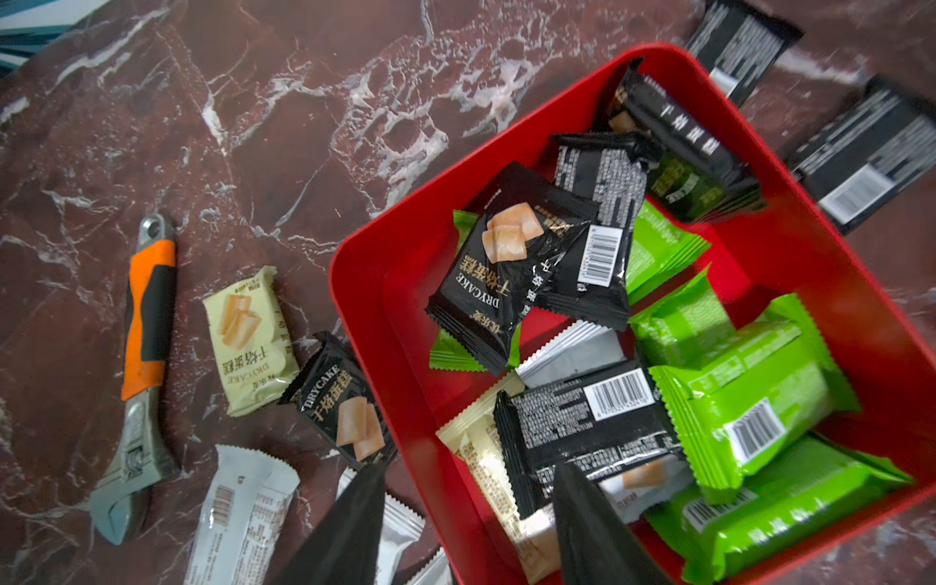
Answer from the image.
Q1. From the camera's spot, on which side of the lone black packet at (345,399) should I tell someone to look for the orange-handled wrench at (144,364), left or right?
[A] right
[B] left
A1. B

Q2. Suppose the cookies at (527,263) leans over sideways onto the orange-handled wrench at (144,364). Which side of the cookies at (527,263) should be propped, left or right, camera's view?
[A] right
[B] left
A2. B

